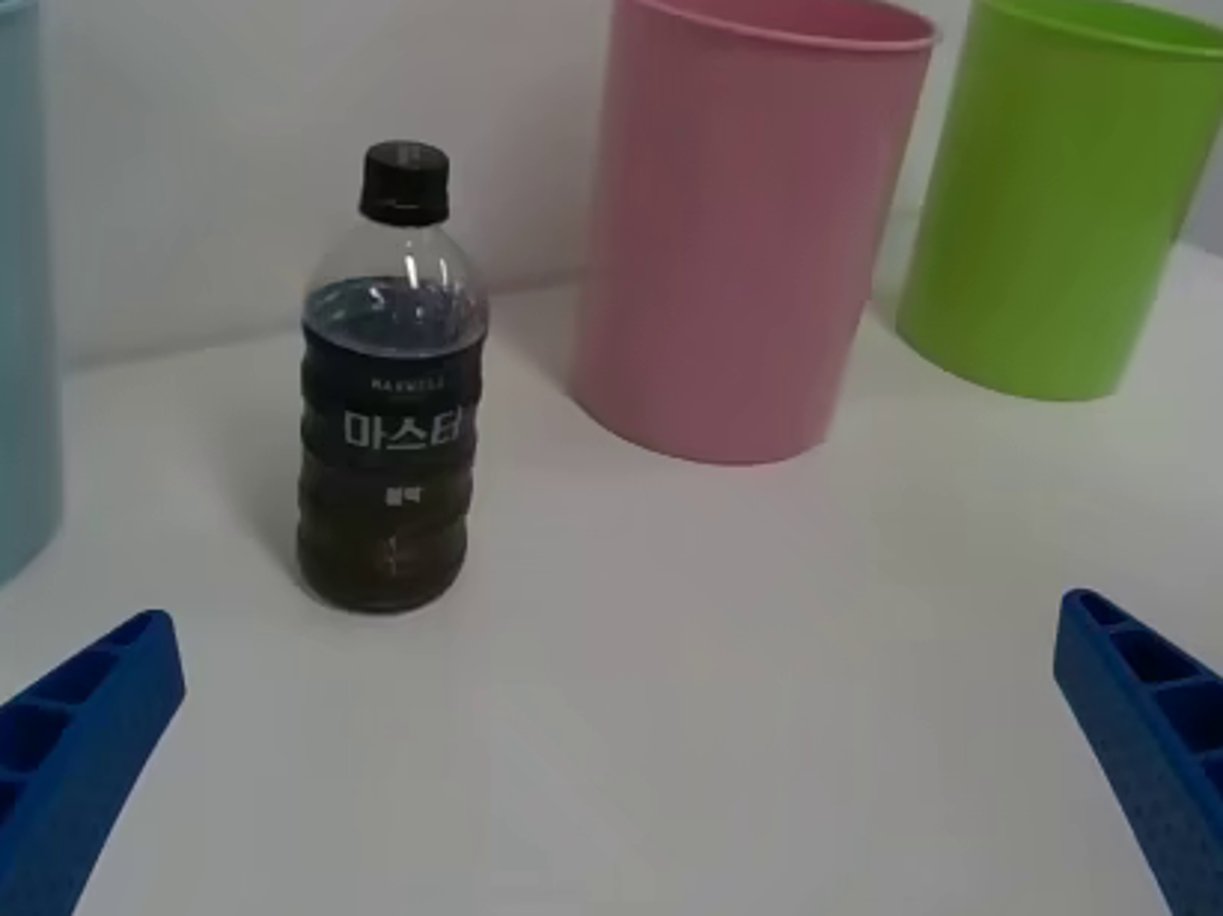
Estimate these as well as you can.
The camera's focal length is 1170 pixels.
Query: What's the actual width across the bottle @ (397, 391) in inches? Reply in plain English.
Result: I'd put it at 2.6 inches.
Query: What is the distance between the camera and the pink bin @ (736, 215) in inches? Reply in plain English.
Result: 21.4 inches, roughly.
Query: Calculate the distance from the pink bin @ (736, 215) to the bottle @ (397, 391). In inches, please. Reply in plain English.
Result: Somewhere around 7.8 inches.
